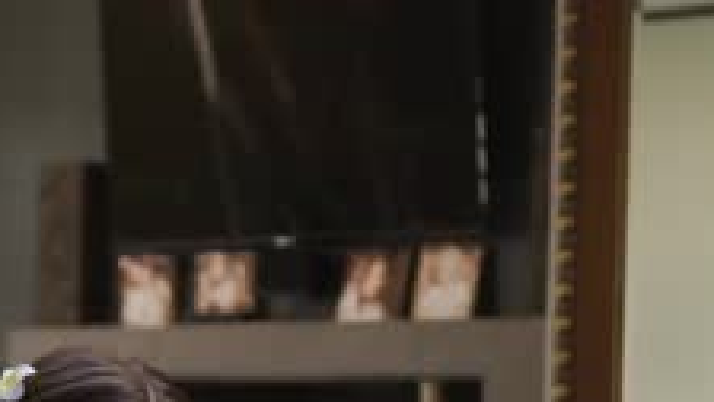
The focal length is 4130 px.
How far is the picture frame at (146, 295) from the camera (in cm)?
757.6
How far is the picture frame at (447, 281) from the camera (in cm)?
702.6
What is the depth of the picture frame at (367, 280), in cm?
715.6
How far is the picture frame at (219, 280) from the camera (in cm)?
742.8
